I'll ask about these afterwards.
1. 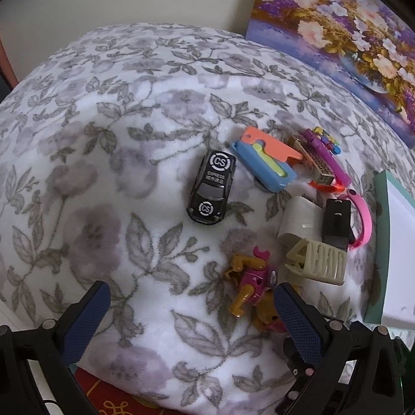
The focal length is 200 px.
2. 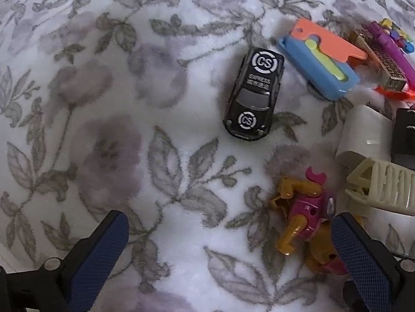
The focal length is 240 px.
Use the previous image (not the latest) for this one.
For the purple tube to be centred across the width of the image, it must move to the left.
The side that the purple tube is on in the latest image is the right.
